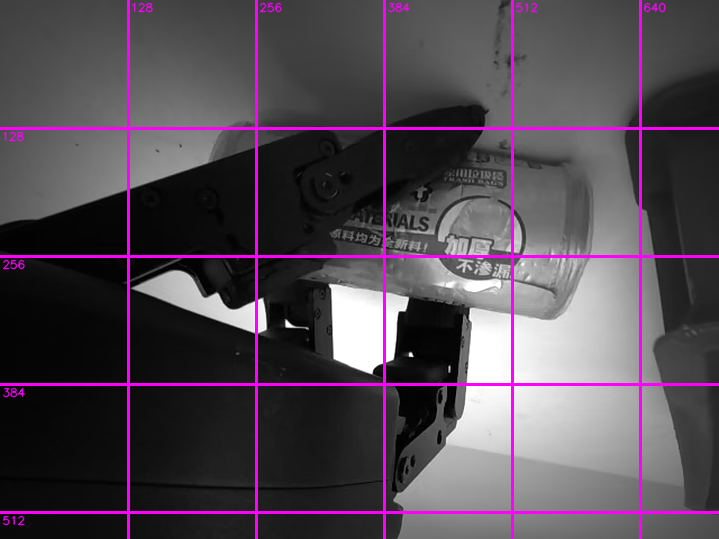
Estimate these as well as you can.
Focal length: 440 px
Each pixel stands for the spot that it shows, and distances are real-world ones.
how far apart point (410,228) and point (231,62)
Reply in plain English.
Estimated: 9.1cm.
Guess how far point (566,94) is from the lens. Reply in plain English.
Maybe 14.0cm.
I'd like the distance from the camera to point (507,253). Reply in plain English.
Approximately 13.3cm.
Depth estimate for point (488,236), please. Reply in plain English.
I'd estimate 13.4cm.
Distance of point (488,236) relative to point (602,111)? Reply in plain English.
roughly 5.8cm
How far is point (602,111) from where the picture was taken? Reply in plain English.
14.2cm.
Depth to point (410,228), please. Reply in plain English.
Around 13.7cm.
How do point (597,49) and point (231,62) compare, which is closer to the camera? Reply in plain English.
Closer: point (597,49)
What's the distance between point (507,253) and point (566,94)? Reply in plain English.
Best guess: 5.5cm.
